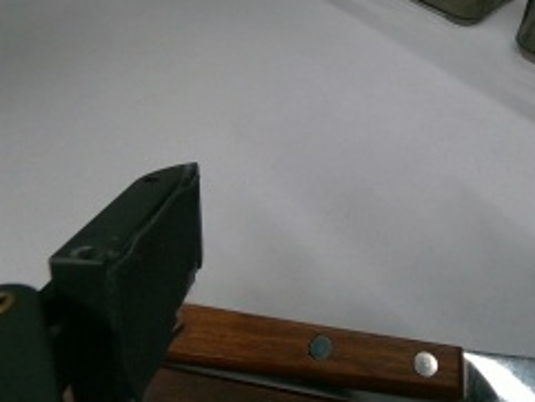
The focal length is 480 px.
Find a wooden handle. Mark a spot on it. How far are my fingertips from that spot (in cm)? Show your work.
Where the fingertips would meet: pixel (366, 183), depth ≈ 11.2 cm
Wooden handle: pixel (236, 340), depth ≈ 12.5 cm
Ahead = object depth − fingertip depth = 12.5 − 11.2 = 1.3 cm
Right of the fingertips ≈ -3.3 cm
Down from the fingertips ≈ 4.1 cm
Distance = √(ahead² + right² + down²) = √(1.3² + (-3.3)² + 4.1²) = 5.4 cm
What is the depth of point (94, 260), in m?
0.060
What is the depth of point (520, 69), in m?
0.204
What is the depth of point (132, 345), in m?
0.065
